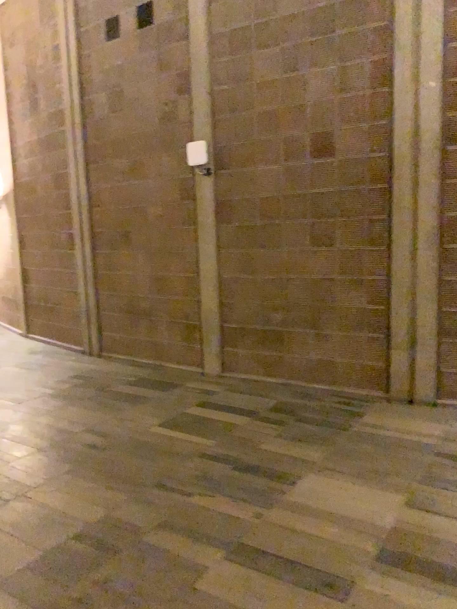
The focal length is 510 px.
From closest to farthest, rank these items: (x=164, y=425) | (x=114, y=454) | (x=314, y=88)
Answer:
(x=114, y=454)
(x=164, y=425)
(x=314, y=88)

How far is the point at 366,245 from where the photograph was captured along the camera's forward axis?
14.1ft

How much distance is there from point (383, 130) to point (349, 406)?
90.2 inches

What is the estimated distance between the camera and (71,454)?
3.49m

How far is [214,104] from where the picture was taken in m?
4.84

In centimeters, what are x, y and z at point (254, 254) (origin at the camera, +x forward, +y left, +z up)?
(485, -26, 42)

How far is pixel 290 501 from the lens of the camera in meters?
2.80

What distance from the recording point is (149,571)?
2264 millimetres

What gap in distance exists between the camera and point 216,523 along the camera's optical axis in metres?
2.62

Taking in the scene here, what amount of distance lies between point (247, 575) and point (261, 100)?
12.6ft

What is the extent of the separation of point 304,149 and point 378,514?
3042mm

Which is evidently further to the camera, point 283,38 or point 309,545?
point 283,38

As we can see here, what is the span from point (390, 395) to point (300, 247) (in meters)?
1.51

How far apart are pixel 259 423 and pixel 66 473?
148cm

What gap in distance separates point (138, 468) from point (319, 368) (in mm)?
2054

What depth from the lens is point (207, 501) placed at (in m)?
2.83

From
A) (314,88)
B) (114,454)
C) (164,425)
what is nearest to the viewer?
(114,454)

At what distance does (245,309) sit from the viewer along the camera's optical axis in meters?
4.99

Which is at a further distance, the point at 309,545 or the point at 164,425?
the point at 164,425

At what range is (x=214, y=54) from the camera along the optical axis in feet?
15.7

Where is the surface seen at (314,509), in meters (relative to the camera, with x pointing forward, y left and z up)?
(2.71, -0.47, -1.13)

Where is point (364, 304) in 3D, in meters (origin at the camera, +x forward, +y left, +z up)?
(4.38, -1.18, -0.06)

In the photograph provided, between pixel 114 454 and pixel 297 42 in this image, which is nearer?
pixel 114 454
